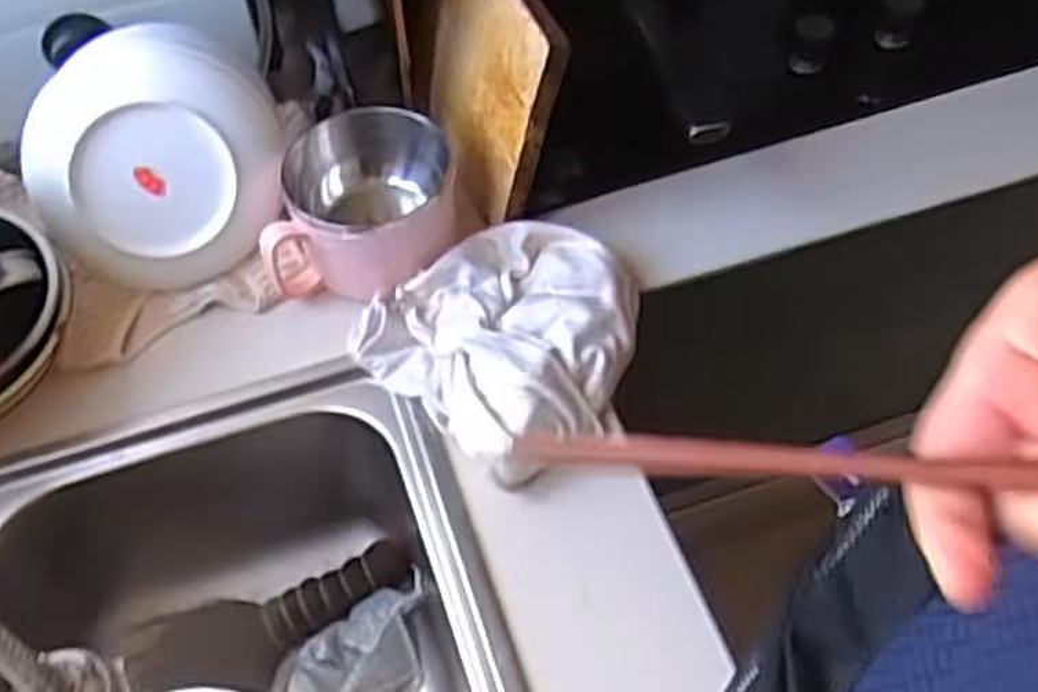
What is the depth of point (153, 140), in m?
0.77
